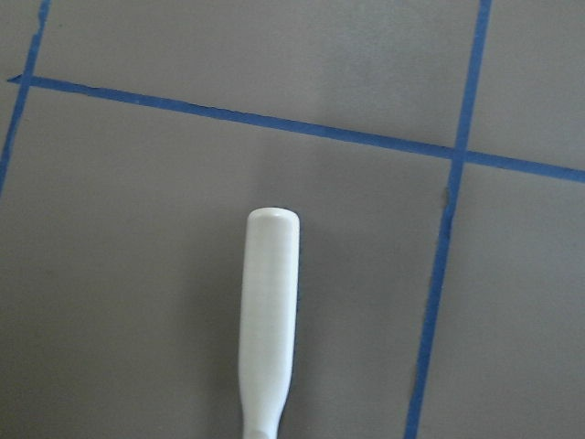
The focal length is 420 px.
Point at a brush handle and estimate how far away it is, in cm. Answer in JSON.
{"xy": [271, 255], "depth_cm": 32.7}
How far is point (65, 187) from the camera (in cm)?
38.5
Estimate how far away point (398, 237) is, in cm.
35.6
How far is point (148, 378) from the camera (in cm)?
36.7
